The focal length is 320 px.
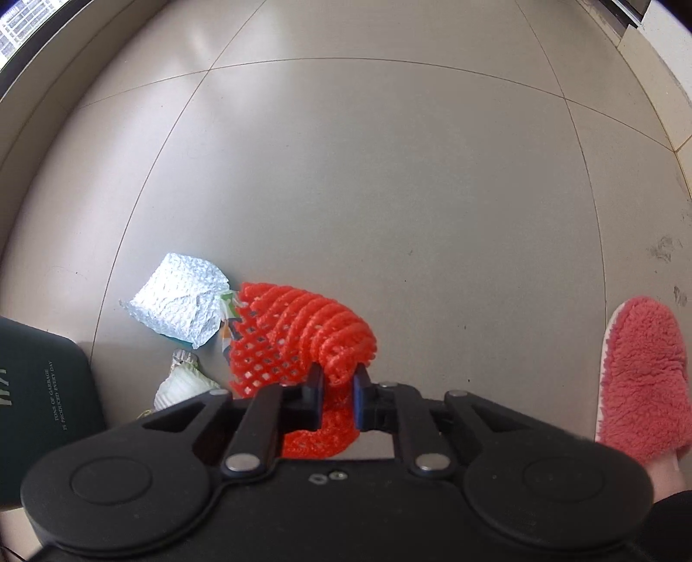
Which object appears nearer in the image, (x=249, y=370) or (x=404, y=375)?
(x=249, y=370)

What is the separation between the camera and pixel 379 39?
0.382m

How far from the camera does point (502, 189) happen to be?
0.289m

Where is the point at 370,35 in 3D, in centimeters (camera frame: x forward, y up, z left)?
(38.8, 38.9, -5.0)

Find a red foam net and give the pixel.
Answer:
[299, 329]

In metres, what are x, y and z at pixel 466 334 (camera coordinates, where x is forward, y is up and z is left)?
(0.257, -0.040, -0.107)

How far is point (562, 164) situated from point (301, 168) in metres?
0.300

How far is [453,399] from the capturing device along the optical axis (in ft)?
0.279

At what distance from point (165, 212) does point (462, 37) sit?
50.8 centimetres

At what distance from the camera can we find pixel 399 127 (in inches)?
12.80

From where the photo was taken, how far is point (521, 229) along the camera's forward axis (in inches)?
10.82

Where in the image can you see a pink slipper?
[644,372]

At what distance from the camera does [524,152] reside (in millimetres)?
298

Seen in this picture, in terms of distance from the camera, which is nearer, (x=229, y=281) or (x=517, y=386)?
(x=517, y=386)

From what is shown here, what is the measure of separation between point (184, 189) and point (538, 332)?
40.5cm

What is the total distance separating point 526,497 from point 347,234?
0.272 m

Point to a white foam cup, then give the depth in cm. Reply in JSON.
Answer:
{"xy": [181, 382], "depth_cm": 25.9}

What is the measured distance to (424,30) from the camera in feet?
1.254

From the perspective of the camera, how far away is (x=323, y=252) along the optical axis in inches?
11.62
